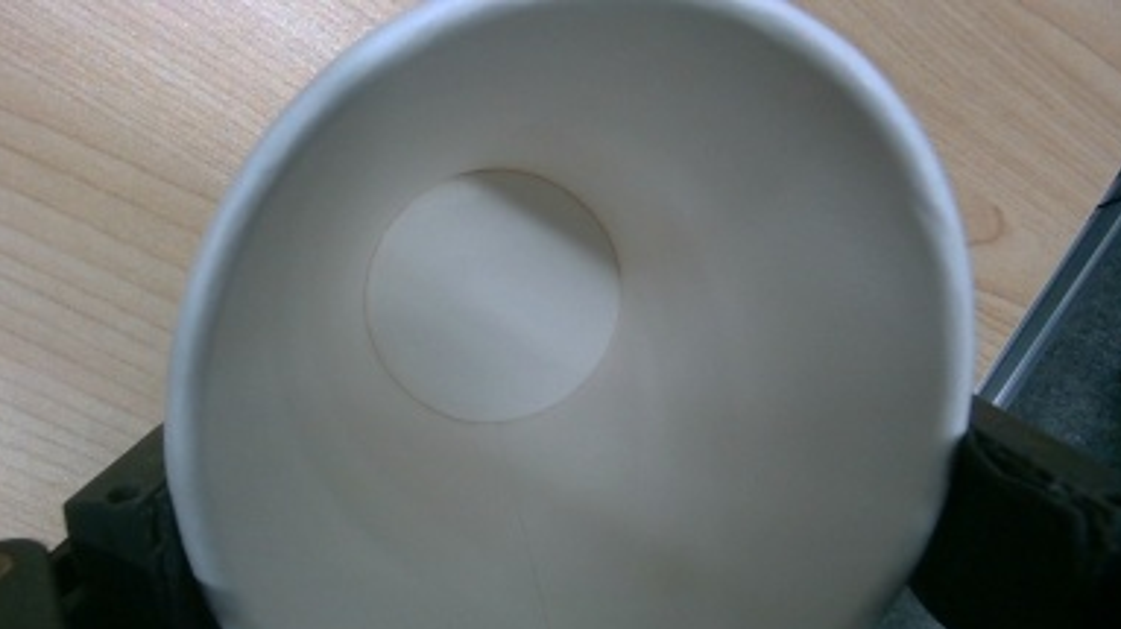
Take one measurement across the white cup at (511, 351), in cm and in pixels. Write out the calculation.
Actual size ≈ 8.2 cm
Endpoints: (177, 351), (970, 351)
Apparent size = 970 − 177 = 793 px
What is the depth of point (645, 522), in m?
0.10
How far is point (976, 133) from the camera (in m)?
0.16
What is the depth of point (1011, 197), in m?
0.17
